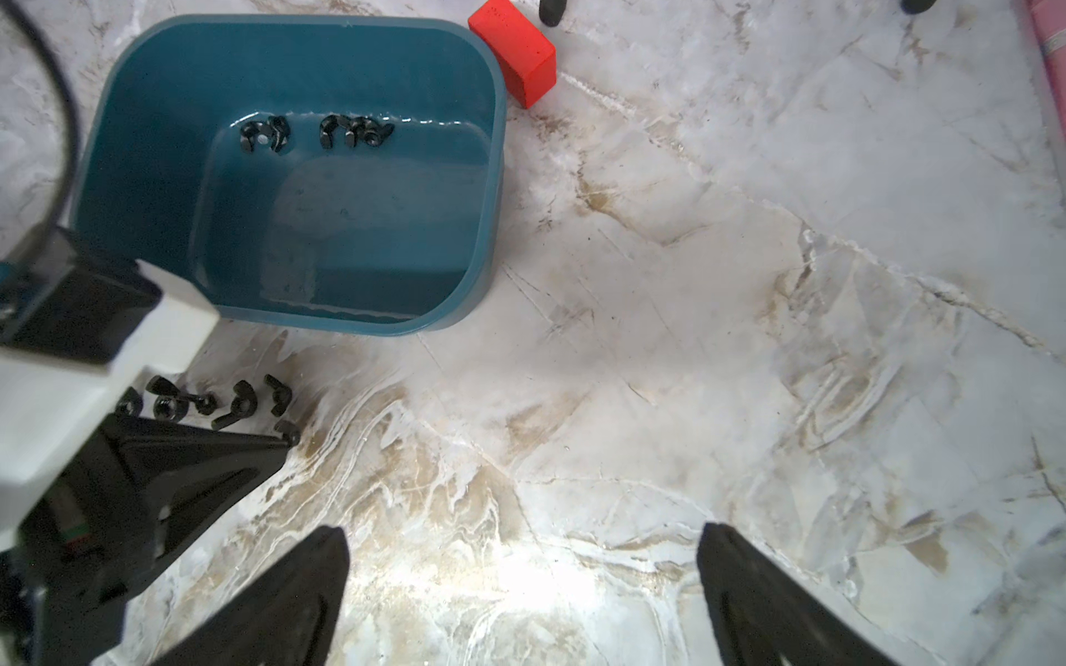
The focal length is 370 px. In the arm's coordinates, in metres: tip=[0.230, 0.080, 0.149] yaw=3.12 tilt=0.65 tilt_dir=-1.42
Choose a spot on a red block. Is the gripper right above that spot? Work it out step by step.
Red block: at (523, 51)
Going straight down, the gripper lands at: (556, 460)
Offset right in the image ≈ -0.016 m
Offset up in the image ≈ 0.237 m
Image right, in the arm's axes = (cos(yaw), sin(yaw)) = (cos(3.12), sin(3.12)) = (-1.000, 0.022)
Image up, in the arm's axes = (-sin(yaw), cos(yaw)) = (-0.022, -1.000)
Move = offset right × image right + offset up × image up = -0.016 × (-1.000, 0.022) + 0.237 × (-0.022, -1.000) = (0.011, -0.237) m
Goal = tip + move = (0.230, 0.080) + (0.011, -0.237) = (0.241, -0.157) m
Distance to move = √(0.011² + (-0.237)²) = 0.237 m
Lined up (within 0.02 m)? 0.237 ≥ 0.02, so no
